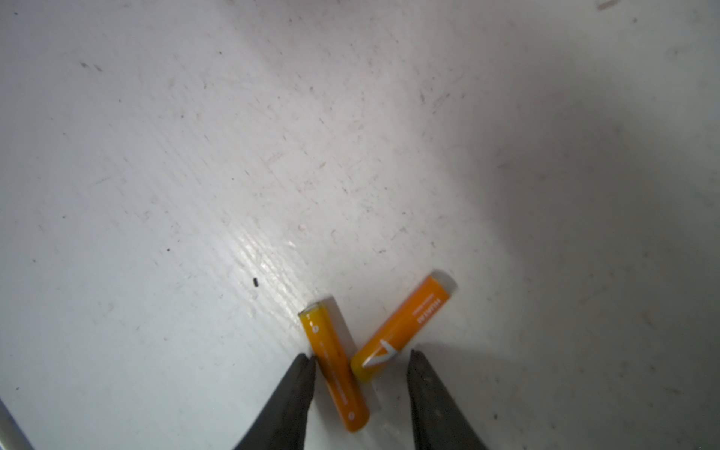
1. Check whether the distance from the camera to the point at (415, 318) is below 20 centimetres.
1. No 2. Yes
2
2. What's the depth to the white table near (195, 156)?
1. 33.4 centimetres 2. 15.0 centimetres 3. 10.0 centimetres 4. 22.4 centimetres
3
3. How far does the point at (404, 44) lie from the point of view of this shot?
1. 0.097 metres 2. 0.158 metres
1
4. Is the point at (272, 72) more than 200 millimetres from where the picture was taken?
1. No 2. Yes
1
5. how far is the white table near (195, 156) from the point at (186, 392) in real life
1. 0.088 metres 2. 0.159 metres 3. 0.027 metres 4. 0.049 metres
1
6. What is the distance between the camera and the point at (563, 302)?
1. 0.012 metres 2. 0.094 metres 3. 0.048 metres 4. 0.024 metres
2
